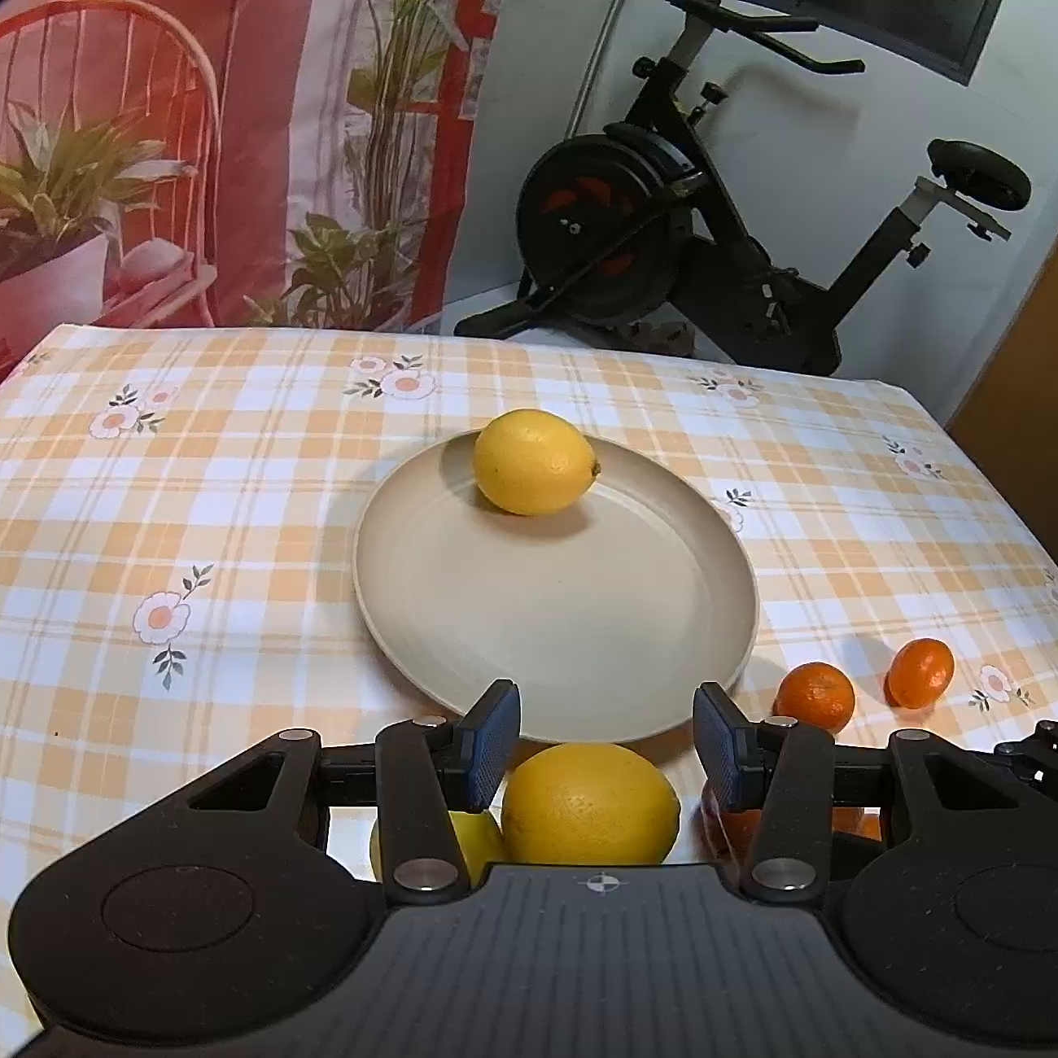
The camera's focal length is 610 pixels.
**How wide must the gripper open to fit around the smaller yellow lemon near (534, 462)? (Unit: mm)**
I'd say 61 mm.

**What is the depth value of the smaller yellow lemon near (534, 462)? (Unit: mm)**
About 296 mm from the camera.

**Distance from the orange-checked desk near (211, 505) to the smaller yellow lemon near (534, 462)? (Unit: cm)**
It comes to 18.2 cm.

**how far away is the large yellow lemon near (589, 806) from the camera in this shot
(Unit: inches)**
Roughly 7.2 in from the viewpoint.

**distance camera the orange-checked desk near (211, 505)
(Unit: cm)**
It's roughly 28.3 cm from the lens.

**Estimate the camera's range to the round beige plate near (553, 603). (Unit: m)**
0.296 m or so.

